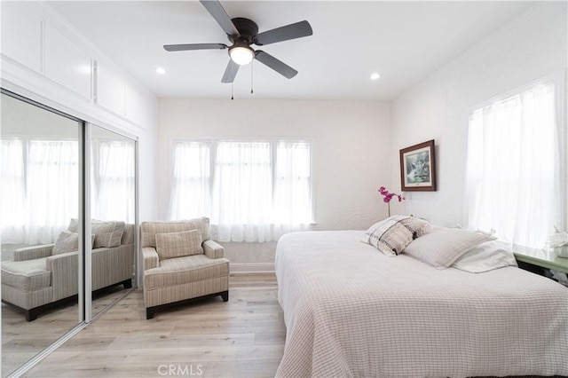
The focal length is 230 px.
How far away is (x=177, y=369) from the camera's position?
172 cm

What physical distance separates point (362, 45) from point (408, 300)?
2.26 metres

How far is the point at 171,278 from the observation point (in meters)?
2.49

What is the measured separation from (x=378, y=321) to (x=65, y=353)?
8.02 feet

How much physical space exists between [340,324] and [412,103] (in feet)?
10.5

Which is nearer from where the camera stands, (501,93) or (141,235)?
(501,93)

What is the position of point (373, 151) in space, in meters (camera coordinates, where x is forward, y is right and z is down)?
(3.86, 1.47, -0.62)

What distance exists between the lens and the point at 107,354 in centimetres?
187

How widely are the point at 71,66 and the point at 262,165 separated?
2362mm

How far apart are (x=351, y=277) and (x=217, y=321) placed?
1581 millimetres

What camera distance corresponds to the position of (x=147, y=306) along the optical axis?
237 centimetres

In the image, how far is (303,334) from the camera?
1.19 metres

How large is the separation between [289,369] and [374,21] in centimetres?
254

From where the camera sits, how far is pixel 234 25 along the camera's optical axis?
1871mm

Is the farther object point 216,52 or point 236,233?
point 236,233

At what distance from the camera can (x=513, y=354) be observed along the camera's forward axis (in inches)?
48.6

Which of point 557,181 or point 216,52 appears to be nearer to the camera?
point 557,181

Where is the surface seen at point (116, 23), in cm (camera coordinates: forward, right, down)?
(199, -142, -141)

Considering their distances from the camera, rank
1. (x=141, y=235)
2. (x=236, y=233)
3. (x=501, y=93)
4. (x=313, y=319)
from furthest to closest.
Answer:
(x=236, y=233)
(x=141, y=235)
(x=501, y=93)
(x=313, y=319)

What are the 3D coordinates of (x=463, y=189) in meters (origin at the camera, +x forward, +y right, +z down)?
(2.42, 1.86, 0.00)

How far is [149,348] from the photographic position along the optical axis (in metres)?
1.94

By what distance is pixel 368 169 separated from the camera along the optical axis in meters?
3.86

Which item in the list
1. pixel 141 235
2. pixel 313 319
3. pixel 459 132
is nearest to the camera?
pixel 313 319
